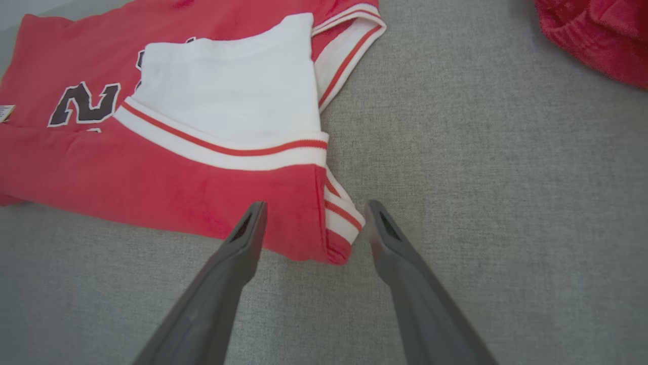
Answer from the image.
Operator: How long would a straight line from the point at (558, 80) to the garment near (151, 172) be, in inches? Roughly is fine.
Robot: 10
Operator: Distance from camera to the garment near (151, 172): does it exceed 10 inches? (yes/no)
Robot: No
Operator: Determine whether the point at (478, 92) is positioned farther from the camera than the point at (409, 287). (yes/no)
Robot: Yes
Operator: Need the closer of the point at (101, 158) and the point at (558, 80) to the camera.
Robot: point at (558, 80)
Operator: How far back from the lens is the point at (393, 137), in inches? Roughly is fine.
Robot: 6
